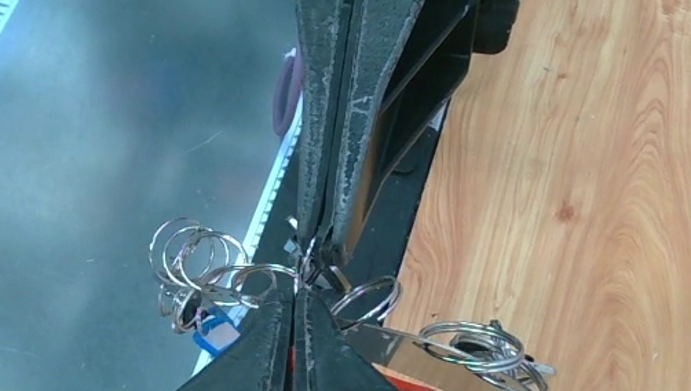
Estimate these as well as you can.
Query: How much distance separates the camera from the point at x=94, y=215, in m?
Result: 0.516 metres
Query: How far away does the point at x=258, y=92 sit from the point where this was shot, in m?
Result: 0.558 metres
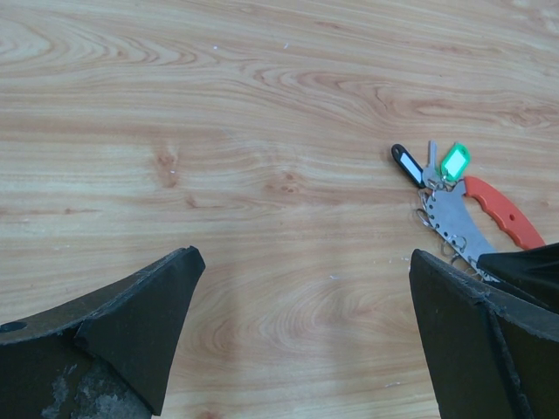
Query: How much distance separates the camera from the point at x=516, y=46, in m?
Result: 0.442 metres
Query: How far away does the point at x=136, y=369 sit from the point where this was shot, in m?
Result: 0.101 metres
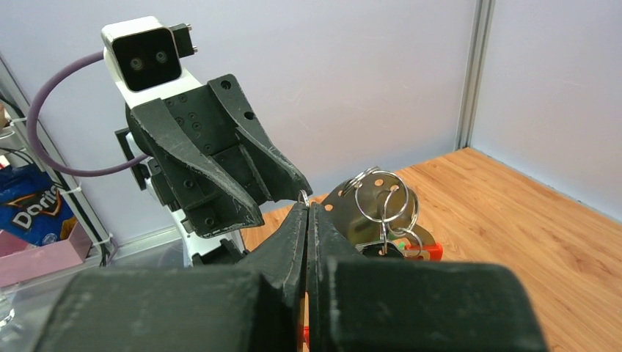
Query: How much distance separates the camera from the point at x=136, y=198, in m?
Result: 0.707 metres
Query: How far away does the point at x=540, y=172 sit from the point where this was shot, in m?
Result: 0.769 metres
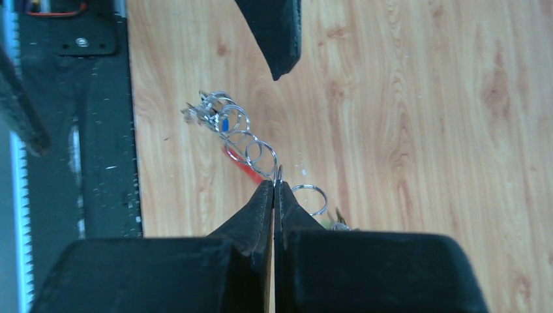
Query: How much distance separates the camera from the point at x=52, y=178, in m?
Result: 0.322 metres
Query: How far away does the point at x=278, y=87 sit from the point where this was shot, in m?
Result: 0.386 metres
